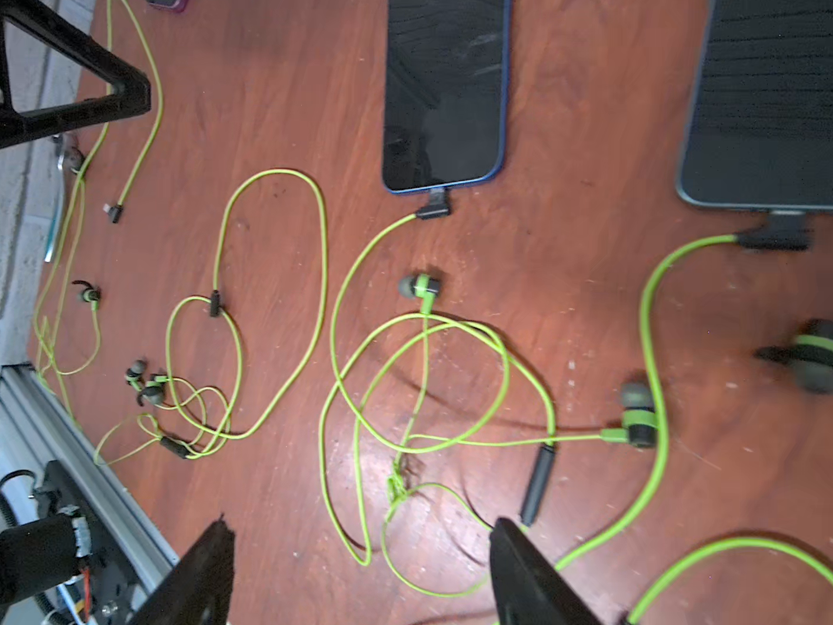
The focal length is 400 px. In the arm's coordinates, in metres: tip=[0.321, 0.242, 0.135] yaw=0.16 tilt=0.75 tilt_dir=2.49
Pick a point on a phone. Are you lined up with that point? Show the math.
Phone: pixel (447, 19)
Spot straight below the gripper: (497, 441)
Error right in the picture ≈ -0.023 m
Error up in the picture ≈ 0.209 m
Picture right, in the arm's axes = (cos(yaw), sin(yaw)) = (cos(0.16), sin(0.16)) = (0.987, 0.159)
Picture up, in the arm's axes = (-sin(yaw), cos(yaw)) = (-0.159, 0.987)
Move = error right · picture right + error up · picture up = -0.023 · (0.987, 0.159) + 0.209 · (-0.159, 0.987) = (-0.056, 0.203) m
New position = tip + move = (0.321, 0.242) + (-0.056, 0.203) = (0.265, 0.445) m
Length of the move = √((-0.056)² + 0.203²) = 0.211 m
Lined up (within 0.02 m)? 0.211 ≥ 0.02, so no
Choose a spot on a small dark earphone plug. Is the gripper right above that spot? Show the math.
Small dark earphone plug: pixel (415, 286)
Spot straight below the gripper: (497, 441)
Error right in the picture ≈ -0.041 m
Error up in the picture ≈ 0.074 m
Picture right, in the arm's axes = (cos(yaw), sin(yaw)) = (cos(0.16), sin(0.16)) = (0.987, 0.159)
Picture up, in the arm's axes = (-sin(yaw), cos(yaw)) = (-0.159, 0.987)
Move = error right · picture right + error up · picture up = -0.041 · (0.987, 0.159) + 0.074 · (-0.159, 0.987) = (-0.052, 0.067) m
New position = tip + move = (0.321, 0.242) + (-0.052, 0.067) = (0.269, 0.309) m
Length of the move = √((-0.052)² + 0.067²) = 0.085 m
Lined up (within 0.02 m)? 0.085 ≥ 0.02, so no
